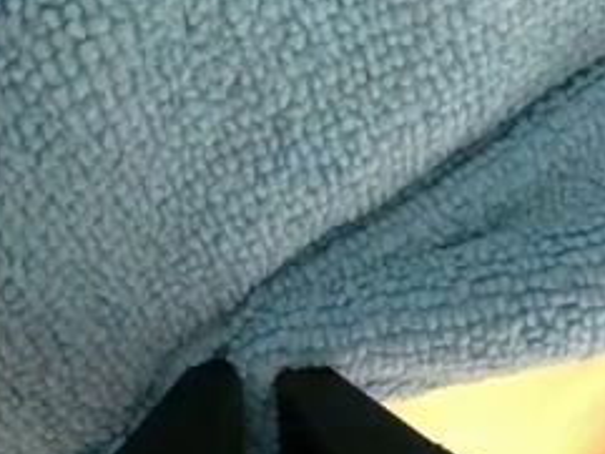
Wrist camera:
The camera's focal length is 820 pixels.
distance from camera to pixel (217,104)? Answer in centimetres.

9.3 centimetres or so.

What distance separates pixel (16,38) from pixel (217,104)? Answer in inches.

Roughly 1.0 inches in a straight line.

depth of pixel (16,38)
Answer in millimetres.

Roughly 79 millimetres.

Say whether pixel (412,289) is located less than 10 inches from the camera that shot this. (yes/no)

Yes.

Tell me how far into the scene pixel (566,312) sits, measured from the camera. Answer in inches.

Maybe 4.4 inches.

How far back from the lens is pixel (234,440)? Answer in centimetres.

7.9 centimetres, roughly.

